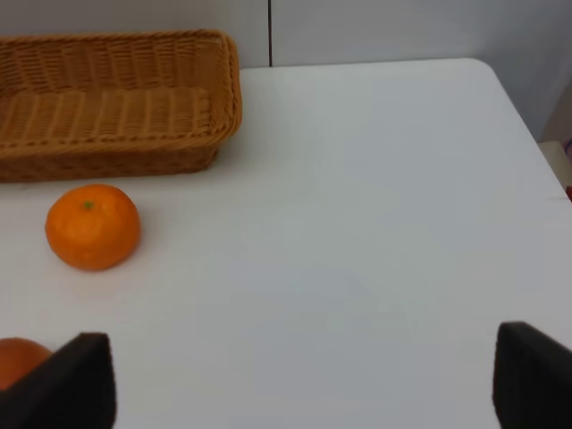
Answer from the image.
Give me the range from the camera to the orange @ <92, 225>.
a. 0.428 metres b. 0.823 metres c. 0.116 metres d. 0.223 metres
a
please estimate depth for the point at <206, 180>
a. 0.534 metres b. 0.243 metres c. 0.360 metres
a
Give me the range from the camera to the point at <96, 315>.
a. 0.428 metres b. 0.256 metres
a
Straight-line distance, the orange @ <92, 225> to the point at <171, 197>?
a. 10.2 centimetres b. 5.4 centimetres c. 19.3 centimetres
a
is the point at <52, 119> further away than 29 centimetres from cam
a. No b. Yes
b
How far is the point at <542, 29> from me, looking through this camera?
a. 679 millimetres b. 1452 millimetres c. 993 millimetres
a
